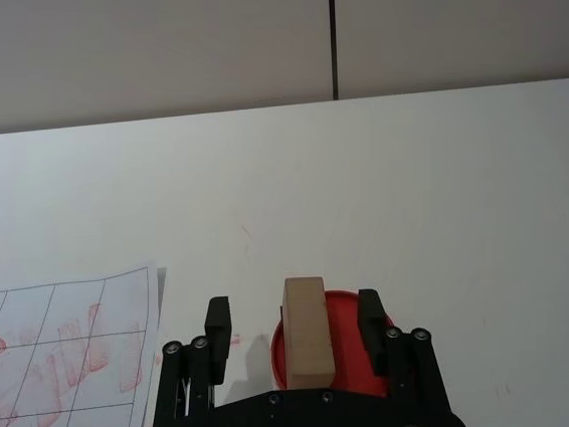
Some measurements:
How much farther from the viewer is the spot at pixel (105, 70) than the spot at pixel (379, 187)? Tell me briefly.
7.6 centimeters more distance.
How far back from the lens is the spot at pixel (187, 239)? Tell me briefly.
It's about 26.4 centimeters away.
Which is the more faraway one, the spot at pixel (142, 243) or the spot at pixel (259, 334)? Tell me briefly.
The spot at pixel (142, 243), I'd say.
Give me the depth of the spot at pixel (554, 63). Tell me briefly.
It's about 33.1 centimeters away.
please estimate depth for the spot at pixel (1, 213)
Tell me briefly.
29.6 centimeters from the camera.
